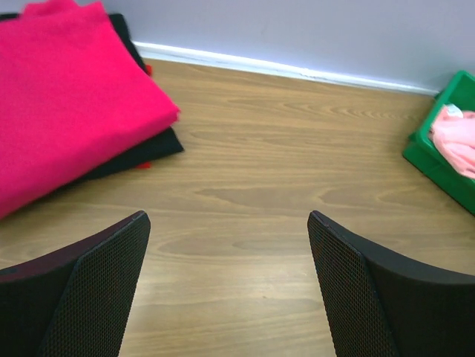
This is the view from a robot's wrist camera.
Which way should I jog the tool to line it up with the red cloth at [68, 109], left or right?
Should be left.
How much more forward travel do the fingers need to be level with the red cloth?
Roughly 173 millimetres ahead of the tips.
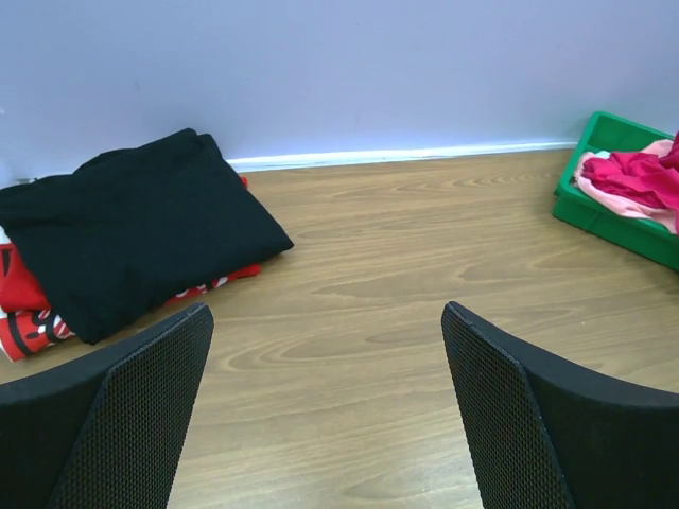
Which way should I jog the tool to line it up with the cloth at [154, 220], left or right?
Should be left.
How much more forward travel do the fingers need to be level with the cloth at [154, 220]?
Roughly 267 millimetres ahead of the tips.
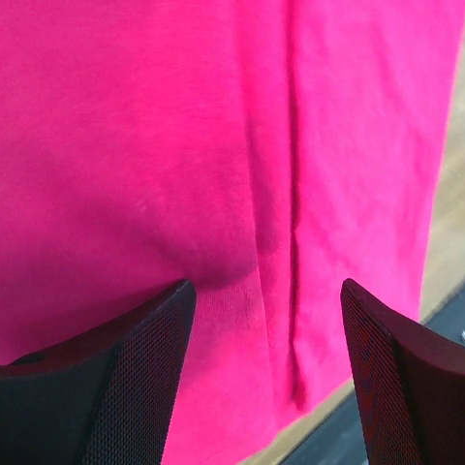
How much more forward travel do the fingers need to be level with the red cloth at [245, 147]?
Roughly 36 millimetres ahead of the tips.
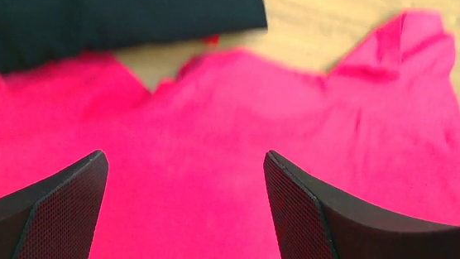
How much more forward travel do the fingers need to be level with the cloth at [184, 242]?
Roughly 19 millimetres ahead of the tips.
